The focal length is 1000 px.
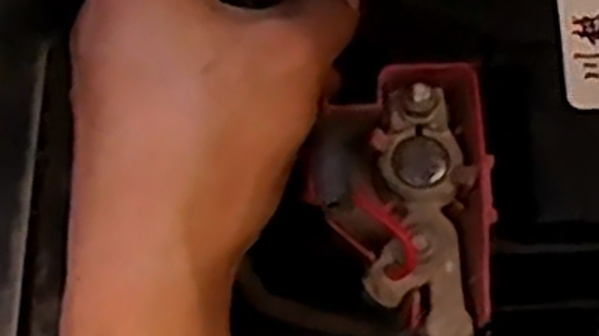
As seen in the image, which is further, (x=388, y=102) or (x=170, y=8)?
(x=388, y=102)

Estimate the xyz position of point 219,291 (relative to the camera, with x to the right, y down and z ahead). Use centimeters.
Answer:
(-1.8, 2.8, 22.9)

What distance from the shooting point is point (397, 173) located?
299 mm

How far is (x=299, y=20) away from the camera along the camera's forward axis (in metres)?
0.261

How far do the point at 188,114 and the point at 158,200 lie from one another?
0.070 feet

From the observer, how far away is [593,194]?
29.0cm

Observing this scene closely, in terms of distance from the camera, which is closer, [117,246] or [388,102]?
[117,246]

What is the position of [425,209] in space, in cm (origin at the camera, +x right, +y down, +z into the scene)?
(3.8, 1.2, 29.8)

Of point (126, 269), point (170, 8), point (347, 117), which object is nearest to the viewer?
point (126, 269)

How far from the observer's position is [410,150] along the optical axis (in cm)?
30.2

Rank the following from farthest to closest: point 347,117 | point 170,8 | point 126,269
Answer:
point 347,117 > point 170,8 > point 126,269

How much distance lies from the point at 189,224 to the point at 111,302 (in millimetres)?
24

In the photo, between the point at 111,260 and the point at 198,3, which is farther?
the point at 198,3

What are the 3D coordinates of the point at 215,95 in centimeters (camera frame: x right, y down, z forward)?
(-2.0, -1.7, 23.5)

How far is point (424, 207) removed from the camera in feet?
0.979

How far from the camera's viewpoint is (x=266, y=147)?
23.8 centimetres

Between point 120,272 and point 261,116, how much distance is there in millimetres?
50

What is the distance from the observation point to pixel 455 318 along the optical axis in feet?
0.945

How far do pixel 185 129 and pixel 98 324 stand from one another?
0.048 metres

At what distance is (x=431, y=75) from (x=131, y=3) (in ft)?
0.318

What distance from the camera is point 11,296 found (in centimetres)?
28.0

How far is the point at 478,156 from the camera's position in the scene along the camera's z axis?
0.294 metres
